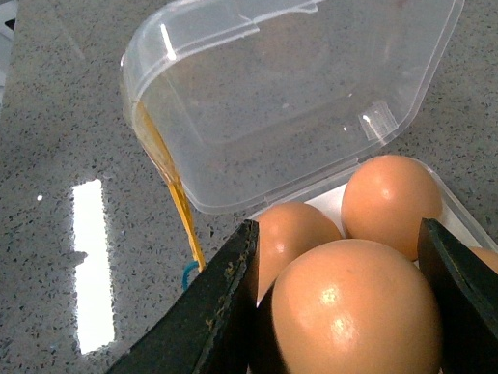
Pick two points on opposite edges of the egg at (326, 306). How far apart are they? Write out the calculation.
True span ≈ 3.5 cm
Edge pixels: (266, 306), (436, 306)
Span in the image = 436 − 266 = 170 px
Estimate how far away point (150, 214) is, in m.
0.22
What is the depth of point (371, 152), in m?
0.23
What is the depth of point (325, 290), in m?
0.08
